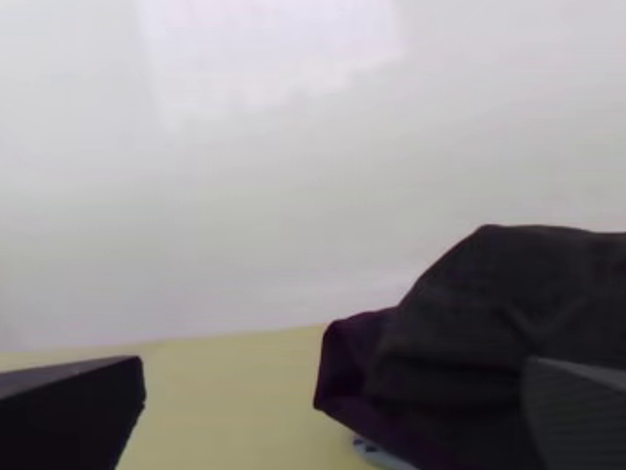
distance the spot at (20, 112) to the spot at (182, 438) (cm): 54
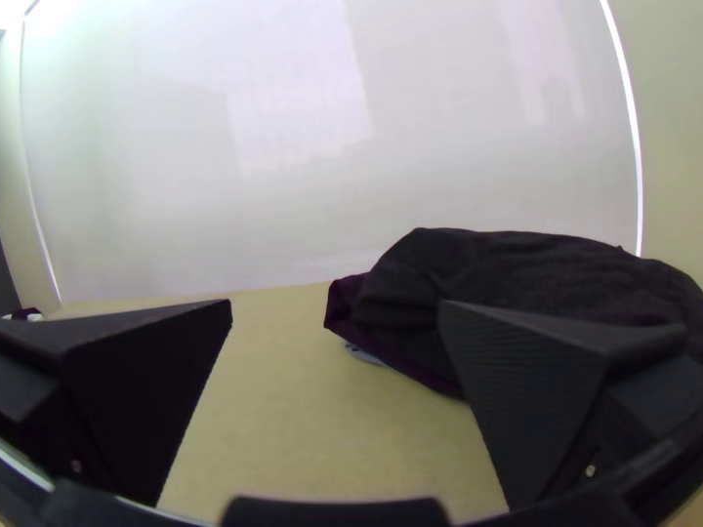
distance the spot at (573, 164) to the spot at (291, 298) (cm): 62
